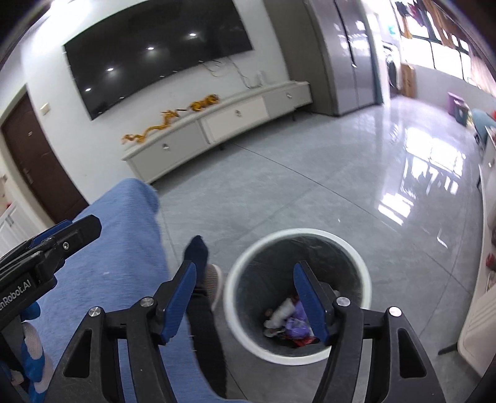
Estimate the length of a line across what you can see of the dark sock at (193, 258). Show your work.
Physical span ~ 7.5 cm
Edges: (183, 256), (206, 261)
Apparent span = sqrt((206 - 183)**2 + (261 - 256)**2) = 24 px
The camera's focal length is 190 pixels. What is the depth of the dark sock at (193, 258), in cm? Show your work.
Depth = focal length * physical span / apparent span = 190 * 7.5 / 24 = 59.4 cm
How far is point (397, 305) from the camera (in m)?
0.431
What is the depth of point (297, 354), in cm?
23.7
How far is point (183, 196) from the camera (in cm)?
126.4
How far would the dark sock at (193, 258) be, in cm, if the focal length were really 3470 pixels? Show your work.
Depth = focal length * physical span / apparent span = 3470 * 7.5 / 24 = 1084.4 cm
